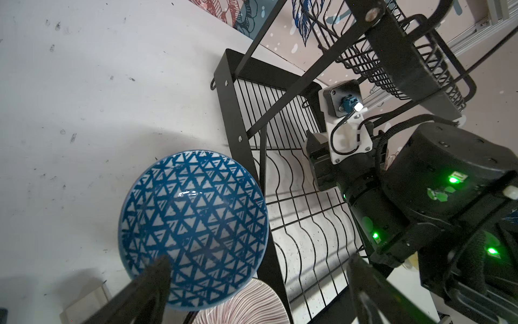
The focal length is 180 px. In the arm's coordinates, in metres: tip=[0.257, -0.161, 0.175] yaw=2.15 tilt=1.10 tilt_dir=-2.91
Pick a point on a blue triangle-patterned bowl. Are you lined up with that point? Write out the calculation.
Blue triangle-patterned bowl: pixel (193, 224)
Where the gripper would land, going straight down: (195, 267)
Offset right in the image ≈ -0.005 m
Offset up in the image ≈ 0.037 m
Image right, in the arm's axes = (cos(yaw), sin(yaw)) = (cos(2.15), sin(2.15)) = (-0.547, 0.837)
Image up, in the arm's axes = (-sin(yaw), cos(yaw)) = (-0.837, -0.547)
Move = offset right · image right + offset up · image up = -0.005 · (-0.547, 0.837) + 0.037 · (-0.837, -0.547) = (-0.028, -0.024) m
Target = tip + move = (0.257, -0.161) + (-0.028, -0.024) = (0.229, -0.185) m
Distance to move = √((-0.028)² + (-0.024)²) = 0.037 m
Lined up (within 0.02 m)? 0.037 ≥ 0.02, so no
